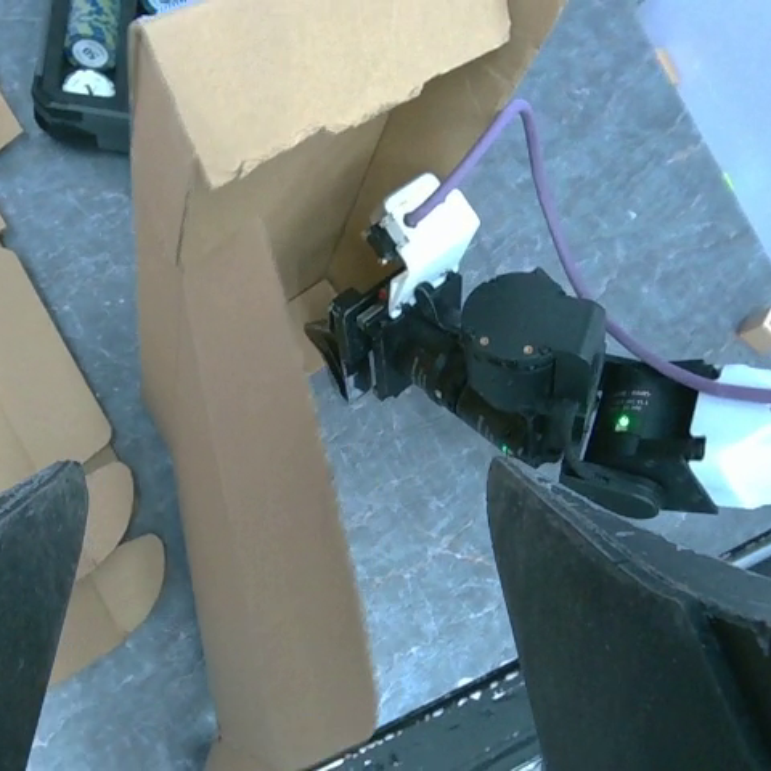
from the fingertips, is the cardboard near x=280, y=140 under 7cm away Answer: No
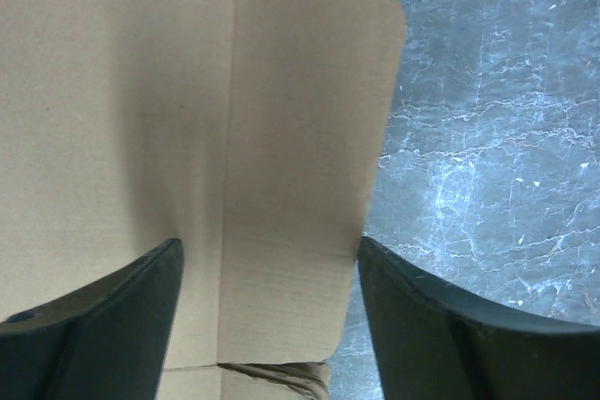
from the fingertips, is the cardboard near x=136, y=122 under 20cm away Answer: Yes
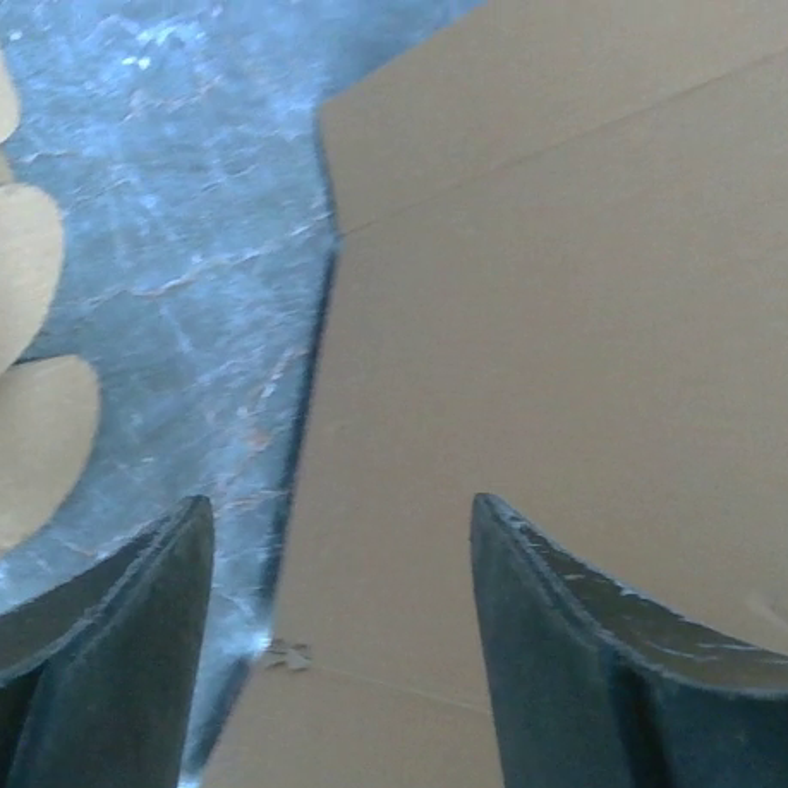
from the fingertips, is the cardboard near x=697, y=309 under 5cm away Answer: No
